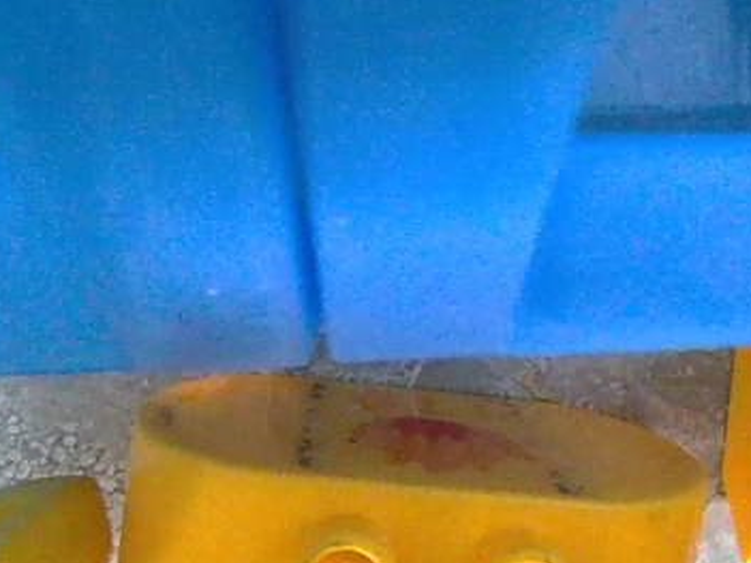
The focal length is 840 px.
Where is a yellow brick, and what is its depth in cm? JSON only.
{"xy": [362, 551], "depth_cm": 7.6}
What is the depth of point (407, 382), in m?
0.114
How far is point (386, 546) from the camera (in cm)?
7.7
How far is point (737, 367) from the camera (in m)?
0.116
